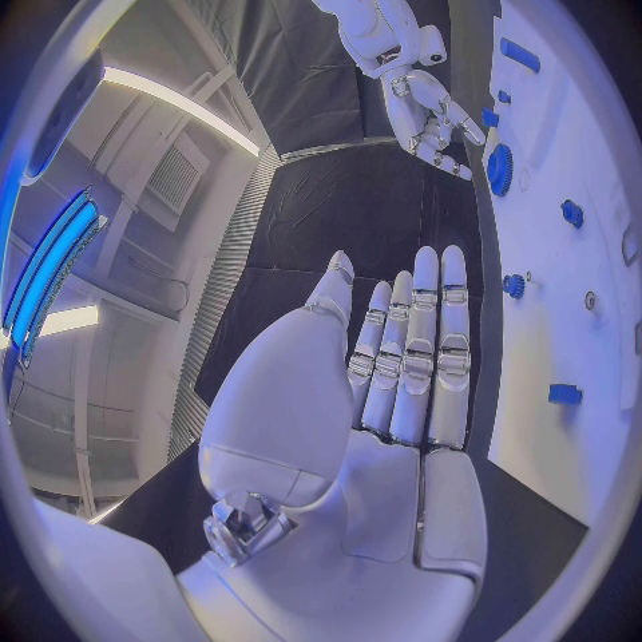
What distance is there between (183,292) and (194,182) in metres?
1.099

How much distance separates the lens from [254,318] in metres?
0.966

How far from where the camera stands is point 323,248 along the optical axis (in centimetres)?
88.0

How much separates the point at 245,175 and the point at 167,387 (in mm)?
1814

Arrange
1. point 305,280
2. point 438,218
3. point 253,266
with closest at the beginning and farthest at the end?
point 438,218
point 305,280
point 253,266

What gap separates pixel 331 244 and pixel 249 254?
60.9 cm

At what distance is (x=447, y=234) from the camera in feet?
2.044

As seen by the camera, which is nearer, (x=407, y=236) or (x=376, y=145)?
(x=407, y=236)

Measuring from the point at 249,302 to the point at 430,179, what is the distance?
1.118 metres

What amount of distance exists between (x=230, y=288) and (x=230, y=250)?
30.9 cm

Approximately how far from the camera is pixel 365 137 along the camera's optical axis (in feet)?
3.085

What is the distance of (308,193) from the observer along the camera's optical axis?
3.376ft

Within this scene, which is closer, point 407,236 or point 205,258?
point 407,236

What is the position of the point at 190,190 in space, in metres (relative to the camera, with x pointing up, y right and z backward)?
(1.217, -1.518, -1.545)

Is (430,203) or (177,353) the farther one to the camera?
(177,353)

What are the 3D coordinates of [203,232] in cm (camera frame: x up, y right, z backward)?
(72.1, -117.4, -148.2)

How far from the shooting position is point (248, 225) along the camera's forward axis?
1.262 metres

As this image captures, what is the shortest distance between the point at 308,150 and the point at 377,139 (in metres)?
0.520

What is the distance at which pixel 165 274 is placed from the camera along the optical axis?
1.446 meters

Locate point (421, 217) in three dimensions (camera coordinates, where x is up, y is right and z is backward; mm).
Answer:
(378, 438, -688)

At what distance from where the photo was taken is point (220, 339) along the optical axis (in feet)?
3.443

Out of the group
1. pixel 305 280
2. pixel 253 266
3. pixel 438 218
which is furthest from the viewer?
pixel 253 266

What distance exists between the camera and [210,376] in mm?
991
